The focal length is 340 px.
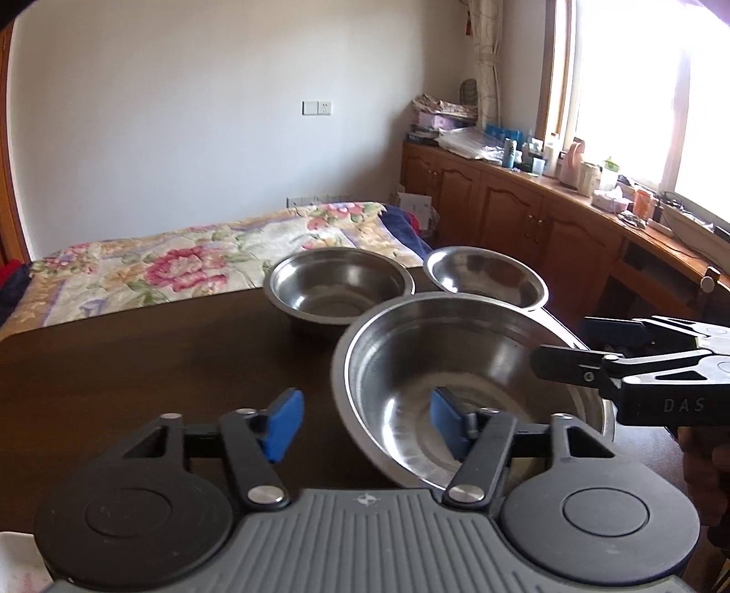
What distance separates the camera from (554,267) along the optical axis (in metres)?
1.190

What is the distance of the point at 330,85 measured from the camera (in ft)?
5.296

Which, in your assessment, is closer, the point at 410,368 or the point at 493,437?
the point at 493,437

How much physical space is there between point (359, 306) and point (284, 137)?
177.3 cm

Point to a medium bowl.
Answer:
(340, 288)

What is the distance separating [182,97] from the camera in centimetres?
132.7

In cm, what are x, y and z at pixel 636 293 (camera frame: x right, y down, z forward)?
(91.3, -8.5, 89.4)

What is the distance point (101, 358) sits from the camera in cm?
23.8

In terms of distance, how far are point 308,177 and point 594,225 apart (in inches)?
61.75

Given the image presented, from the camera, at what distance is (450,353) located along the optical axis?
0.232m

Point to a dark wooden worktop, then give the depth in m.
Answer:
(137, 356), 0.247 m

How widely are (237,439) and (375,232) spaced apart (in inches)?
44.84

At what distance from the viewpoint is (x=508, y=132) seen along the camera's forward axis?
4.996 feet

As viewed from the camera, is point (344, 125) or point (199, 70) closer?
point (199, 70)

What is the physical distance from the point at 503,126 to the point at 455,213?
2.132 ft

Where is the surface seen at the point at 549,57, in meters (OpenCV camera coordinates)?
(0.936, -1.354, 1.183)

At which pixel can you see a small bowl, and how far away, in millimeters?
(486,278), 370 millimeters

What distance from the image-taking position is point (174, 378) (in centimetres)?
23.4

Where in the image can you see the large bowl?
(461, 379)

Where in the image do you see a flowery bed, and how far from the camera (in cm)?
(192,265), 91.2 cm

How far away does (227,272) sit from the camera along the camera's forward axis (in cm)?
89.3

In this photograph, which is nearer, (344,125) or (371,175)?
(344,125)
